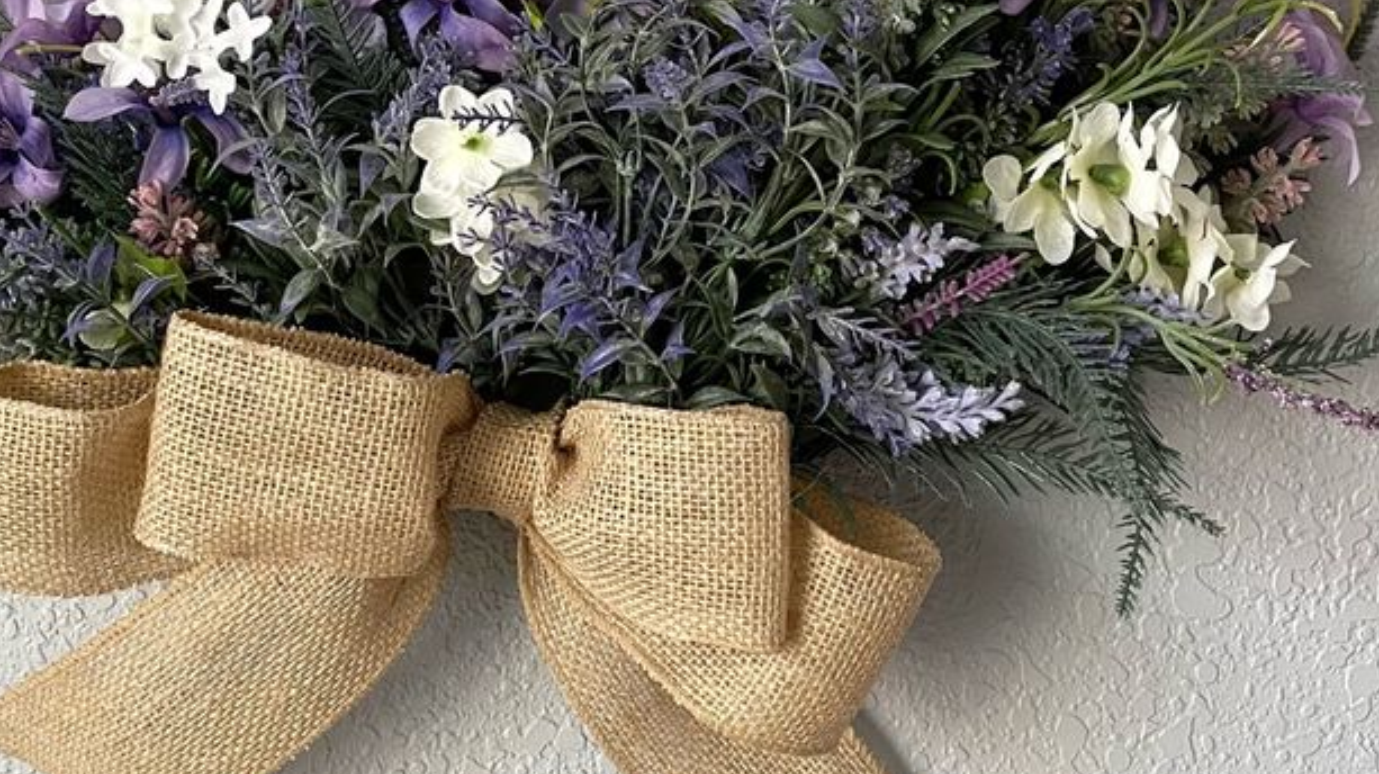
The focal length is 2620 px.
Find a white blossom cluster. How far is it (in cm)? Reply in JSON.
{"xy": [1139, 214], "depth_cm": 80.8}
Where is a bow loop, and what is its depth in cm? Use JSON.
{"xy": [295, 451], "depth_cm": 80.8}
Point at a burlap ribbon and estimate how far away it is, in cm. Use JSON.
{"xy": [361, 565], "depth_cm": 82.7}
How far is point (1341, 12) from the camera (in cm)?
90.2
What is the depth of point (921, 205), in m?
0.853
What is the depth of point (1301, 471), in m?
0.926
